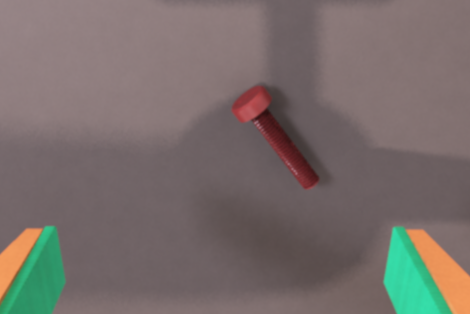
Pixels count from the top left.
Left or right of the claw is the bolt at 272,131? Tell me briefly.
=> Horizontally, the bolt at 272,131 is offset from the gripper to the right.
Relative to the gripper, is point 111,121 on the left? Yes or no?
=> Yes
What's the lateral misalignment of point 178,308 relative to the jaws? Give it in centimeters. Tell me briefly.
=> The lateral shift required before the jaws line up with point 178,308 is 1.7 cm left.
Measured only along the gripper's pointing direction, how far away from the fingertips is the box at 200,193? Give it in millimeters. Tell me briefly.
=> The along-axis distance from the fingertips to the box at 200,193 works out to 51 mm.
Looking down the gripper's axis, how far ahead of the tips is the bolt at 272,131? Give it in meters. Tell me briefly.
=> To be level with the bolt at 272,131, the gripper must still advance 0.043 m.
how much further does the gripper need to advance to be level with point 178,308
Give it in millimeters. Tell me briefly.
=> To be level with point 178,308, the gripper must still advance 52 mm.
